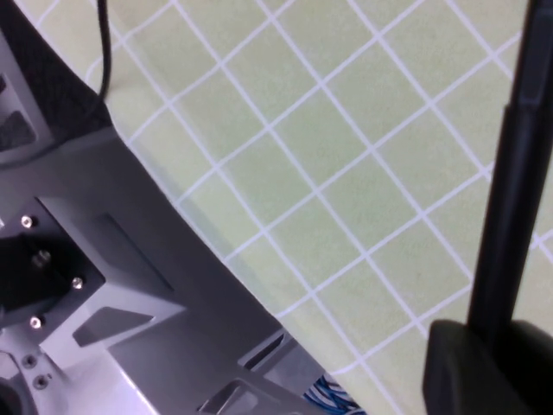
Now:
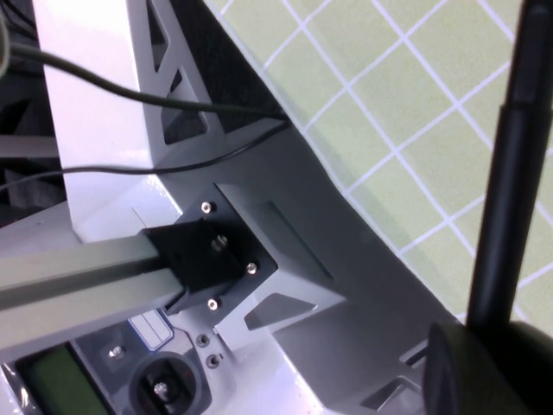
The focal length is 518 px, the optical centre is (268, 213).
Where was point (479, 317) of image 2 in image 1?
on the gripper
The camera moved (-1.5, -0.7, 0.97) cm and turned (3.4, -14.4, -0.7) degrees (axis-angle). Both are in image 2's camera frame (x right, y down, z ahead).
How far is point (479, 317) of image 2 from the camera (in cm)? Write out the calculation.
Same point in image 1: it moves with the camera, so can't triangulate
Depth by eye ≈ 10.1 cm
